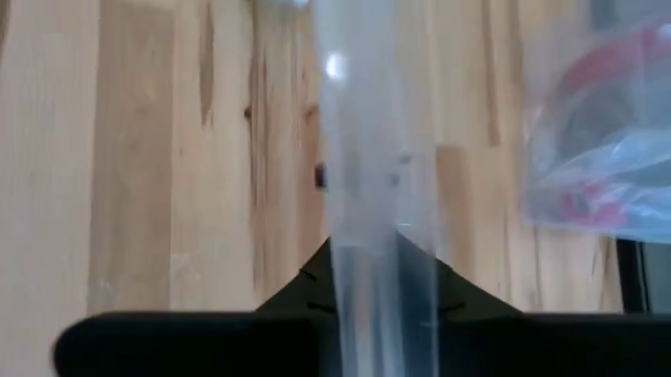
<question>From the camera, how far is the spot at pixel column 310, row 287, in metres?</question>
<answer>Close to 0.07m.</answer>
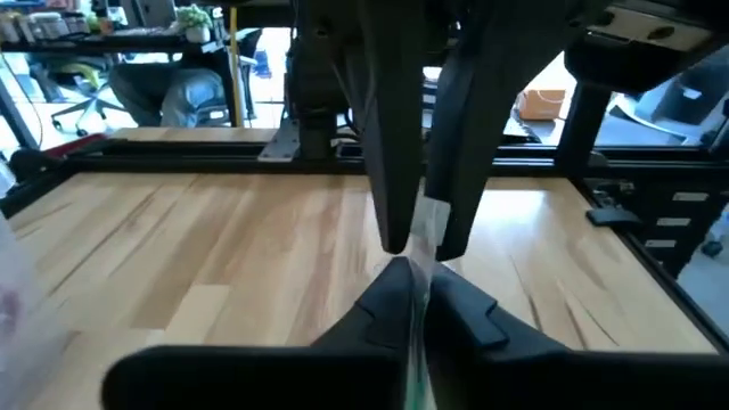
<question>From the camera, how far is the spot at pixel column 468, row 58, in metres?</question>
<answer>Close to 0.10m.</answer>
